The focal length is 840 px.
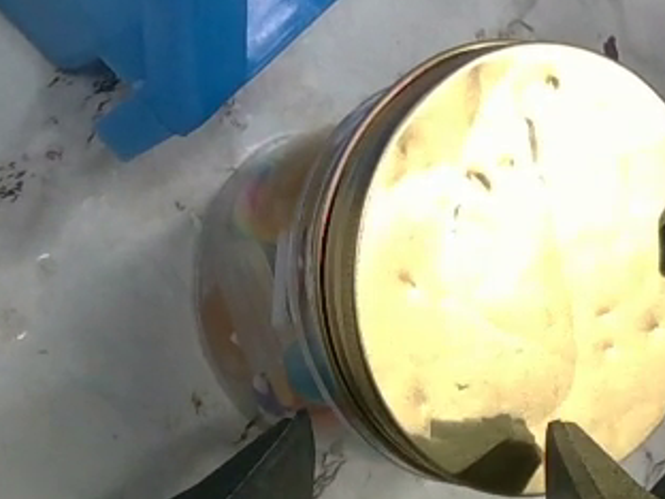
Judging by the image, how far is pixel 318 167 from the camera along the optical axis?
5.89 inches

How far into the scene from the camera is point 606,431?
15.1cm

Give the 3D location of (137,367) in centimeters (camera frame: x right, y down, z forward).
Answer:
(-4.1, 2.6, 18.4)

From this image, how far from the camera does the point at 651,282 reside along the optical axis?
15.6 cm

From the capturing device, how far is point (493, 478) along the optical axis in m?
0.14

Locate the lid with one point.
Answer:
(512, 250)

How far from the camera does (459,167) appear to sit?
13.9 cm

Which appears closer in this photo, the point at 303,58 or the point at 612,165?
the point at 612,165

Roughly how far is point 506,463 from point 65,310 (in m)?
0.10

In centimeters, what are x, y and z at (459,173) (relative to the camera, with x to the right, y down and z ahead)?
(2.1, -1.2, 13.9)

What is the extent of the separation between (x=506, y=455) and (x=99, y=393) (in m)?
0.09

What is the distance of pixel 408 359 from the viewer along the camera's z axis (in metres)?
0.13

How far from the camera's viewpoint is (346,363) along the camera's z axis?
0.14 m

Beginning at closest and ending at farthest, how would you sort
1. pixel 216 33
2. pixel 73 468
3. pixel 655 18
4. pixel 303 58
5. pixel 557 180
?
pixel 216 33 → pixel 557 180 → pixel 73 468 → pixel 303 58 → pixel 655 18

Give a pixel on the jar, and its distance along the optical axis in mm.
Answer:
[256,303], 165 mm

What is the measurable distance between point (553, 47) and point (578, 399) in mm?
64

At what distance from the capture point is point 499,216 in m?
0.14

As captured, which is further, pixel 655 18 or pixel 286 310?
pixel 655 18
